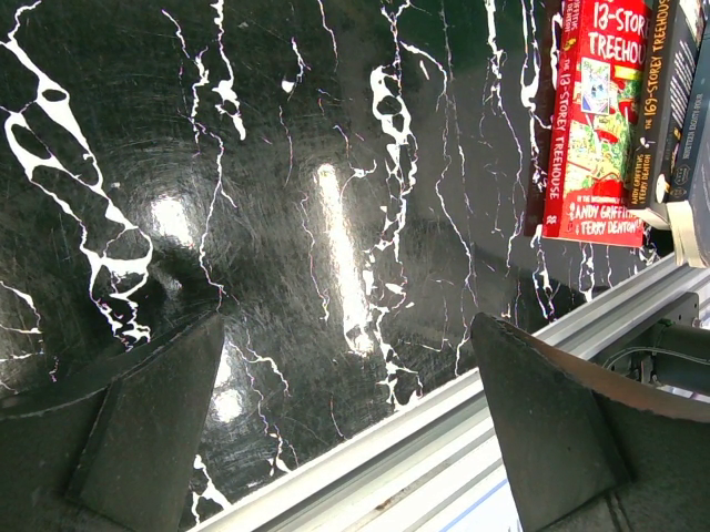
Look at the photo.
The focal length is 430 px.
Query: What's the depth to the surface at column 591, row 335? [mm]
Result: Approximately 390 millimetres.
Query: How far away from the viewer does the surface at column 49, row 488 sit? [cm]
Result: Its depth is about 6.4 centimetres.
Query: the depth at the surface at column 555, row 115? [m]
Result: 0.323 metres from the camera.
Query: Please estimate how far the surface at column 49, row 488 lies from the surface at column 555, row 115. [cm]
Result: Around 35.7 centimetres.
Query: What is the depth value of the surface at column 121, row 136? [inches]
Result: Close to 6.9 inches.
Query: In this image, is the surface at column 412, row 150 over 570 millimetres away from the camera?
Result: No.
